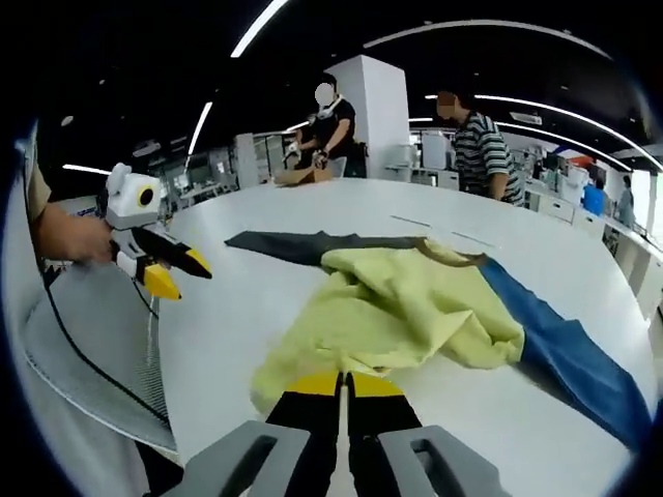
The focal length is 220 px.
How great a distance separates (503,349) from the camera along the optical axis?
15.7 centimetres

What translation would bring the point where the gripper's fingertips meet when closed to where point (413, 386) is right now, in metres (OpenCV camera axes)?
(0.050, 0.044, 0.028)

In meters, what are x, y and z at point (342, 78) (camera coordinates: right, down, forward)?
(0.044, -2.901, 2.454)

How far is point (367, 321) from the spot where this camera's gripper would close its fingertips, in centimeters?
9.1

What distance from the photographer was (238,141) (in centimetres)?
473.6

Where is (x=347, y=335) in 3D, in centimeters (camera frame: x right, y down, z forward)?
(0.8, 6.7, 20.5)

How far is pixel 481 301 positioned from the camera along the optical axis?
23.3 centimetres

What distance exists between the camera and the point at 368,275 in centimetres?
25.6

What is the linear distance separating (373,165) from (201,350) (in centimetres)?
312.0

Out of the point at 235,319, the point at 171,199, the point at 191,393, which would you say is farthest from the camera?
the point at 171,199

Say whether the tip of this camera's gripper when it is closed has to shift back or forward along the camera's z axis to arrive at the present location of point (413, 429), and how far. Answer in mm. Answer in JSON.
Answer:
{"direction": "back", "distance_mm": 73}

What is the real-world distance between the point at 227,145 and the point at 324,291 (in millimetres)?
6412

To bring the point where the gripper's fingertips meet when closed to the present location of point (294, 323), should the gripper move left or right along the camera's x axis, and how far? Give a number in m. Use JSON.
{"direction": "left", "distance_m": 0.060}

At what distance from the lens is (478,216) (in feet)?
1.80

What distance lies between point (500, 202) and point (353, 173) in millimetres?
1194

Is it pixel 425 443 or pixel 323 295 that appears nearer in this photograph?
pixel 425 443

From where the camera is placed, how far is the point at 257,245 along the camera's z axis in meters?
0.45

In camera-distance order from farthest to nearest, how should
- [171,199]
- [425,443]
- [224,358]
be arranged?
[171,199]
[224,358]
[425,443]

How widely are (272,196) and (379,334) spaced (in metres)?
1.00

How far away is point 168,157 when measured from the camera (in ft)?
13.05

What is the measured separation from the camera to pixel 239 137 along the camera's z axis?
4708 mm

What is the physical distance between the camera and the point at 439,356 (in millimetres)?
177

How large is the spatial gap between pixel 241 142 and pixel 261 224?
5.80m

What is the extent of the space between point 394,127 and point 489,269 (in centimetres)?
344.8

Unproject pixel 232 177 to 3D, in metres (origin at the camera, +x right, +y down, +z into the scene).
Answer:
(-2.922, -2.438, 5.151)

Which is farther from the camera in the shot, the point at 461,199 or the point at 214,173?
the point at 214,173

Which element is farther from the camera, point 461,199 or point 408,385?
point 461,199
